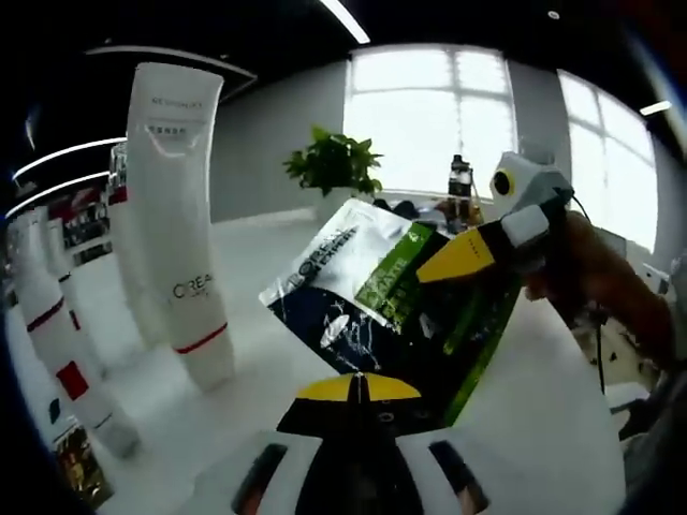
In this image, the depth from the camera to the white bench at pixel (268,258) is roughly 37.3 centimetres.
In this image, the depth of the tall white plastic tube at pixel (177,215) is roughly 8.2 centimetres.
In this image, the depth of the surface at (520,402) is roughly 9.5 centimetres.
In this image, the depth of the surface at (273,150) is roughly 237.7 centimetres.
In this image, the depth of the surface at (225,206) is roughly 287.0 centimetres.
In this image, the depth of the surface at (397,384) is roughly 9.3 centimetres.
